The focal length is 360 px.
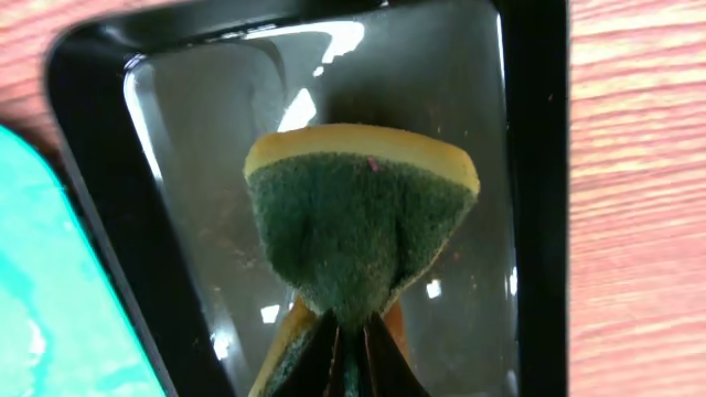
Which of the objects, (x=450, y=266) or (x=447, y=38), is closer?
(x=447, y=38)

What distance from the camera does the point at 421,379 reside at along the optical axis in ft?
0.707

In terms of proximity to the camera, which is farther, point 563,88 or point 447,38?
point 447,38

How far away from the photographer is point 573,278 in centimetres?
19.8

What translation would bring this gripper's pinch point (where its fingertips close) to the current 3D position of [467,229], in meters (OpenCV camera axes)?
(0.061, -0.018, 0.091)

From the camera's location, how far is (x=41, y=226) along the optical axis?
0.613 ft

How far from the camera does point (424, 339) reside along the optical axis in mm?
207

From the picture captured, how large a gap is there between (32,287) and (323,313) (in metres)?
0.204

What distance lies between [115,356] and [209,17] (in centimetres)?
20.1

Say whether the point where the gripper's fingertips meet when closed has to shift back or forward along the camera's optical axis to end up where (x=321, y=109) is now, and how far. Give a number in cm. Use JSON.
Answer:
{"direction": "forward", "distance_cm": 7.4}

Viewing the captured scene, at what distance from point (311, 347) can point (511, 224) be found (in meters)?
0.147

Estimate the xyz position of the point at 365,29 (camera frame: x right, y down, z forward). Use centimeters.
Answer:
(0.7, -7.5, 15.8)

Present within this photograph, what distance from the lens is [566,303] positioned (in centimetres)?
15.6

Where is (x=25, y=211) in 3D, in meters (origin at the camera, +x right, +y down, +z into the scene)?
(-0.169, 0.007, 0.184)

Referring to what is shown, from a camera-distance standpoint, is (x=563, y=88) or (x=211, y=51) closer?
(x=563, y=88)

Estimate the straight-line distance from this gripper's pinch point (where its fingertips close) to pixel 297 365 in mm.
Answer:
32

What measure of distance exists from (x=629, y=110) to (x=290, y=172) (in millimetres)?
167

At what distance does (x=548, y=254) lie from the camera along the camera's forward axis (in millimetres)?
163

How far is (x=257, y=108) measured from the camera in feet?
0.553

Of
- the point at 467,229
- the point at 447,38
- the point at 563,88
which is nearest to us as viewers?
the point at 563,88

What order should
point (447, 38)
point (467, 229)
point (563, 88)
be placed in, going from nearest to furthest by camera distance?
point (563, 88) → point (447, 38) → point (467, 229)

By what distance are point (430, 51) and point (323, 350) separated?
0.139 metres

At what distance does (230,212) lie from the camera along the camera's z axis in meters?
0.184

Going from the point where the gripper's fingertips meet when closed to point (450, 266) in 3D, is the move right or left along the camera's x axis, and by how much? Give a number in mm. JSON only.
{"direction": "right", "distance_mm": 54}

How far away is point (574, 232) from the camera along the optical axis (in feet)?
0.619

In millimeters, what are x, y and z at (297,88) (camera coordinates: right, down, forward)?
(-24, -50, 166)

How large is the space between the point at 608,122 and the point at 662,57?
0.034 metres
